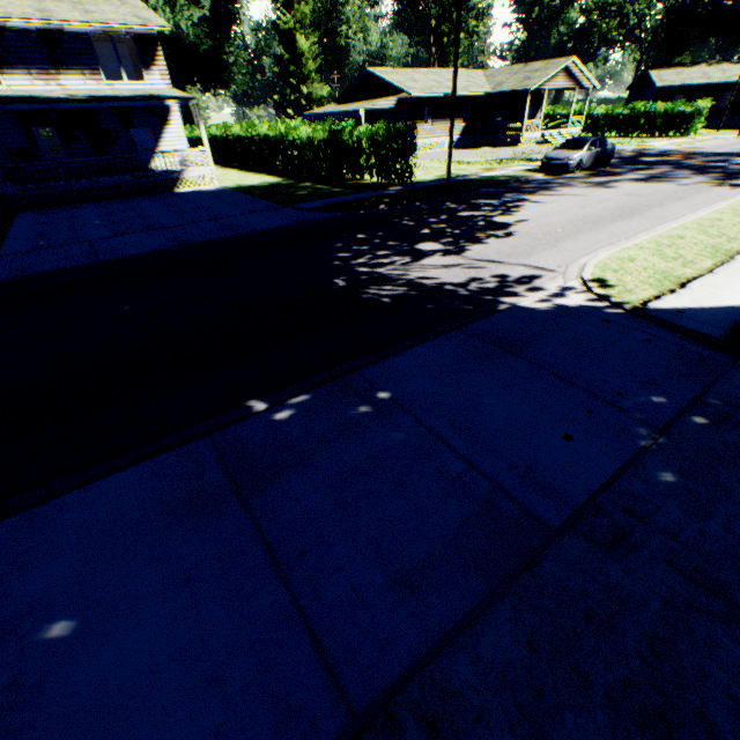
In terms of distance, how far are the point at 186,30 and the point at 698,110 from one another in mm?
55020

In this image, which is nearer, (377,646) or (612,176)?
(377,646)

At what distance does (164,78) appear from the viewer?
23.3m

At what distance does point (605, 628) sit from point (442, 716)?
4.41ft

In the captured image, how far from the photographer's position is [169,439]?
14.7 feet

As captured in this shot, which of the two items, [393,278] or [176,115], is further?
[176,115]

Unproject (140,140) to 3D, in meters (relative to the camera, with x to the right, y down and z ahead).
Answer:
(-14.86, -14.86, 23.95)

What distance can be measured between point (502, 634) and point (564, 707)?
1.61ft

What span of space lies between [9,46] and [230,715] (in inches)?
1226

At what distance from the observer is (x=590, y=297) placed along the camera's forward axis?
723cm

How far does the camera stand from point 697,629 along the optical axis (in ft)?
8.75

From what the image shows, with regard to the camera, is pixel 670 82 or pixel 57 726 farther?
pixel 670 82

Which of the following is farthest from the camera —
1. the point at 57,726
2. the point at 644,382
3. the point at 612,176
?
the point at 612,176

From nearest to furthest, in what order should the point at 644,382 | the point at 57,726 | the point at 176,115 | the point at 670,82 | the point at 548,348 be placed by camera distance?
the point at 57,726 < the point at 644,382 < the point at 548,348 < the point at 176,115 < the point at 670,82

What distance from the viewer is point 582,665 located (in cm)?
253

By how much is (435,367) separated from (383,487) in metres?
2.27

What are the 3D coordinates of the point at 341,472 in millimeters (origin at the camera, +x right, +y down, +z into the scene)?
(-299, 1081, 3908)

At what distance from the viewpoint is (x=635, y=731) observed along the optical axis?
2.25m

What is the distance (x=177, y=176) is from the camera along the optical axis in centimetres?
2186

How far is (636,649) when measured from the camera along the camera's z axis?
259 cm

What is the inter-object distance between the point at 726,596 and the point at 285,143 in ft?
102

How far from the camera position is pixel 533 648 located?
8.60 feet

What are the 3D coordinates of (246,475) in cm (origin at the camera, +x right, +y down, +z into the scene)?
(-131, 113, 394)
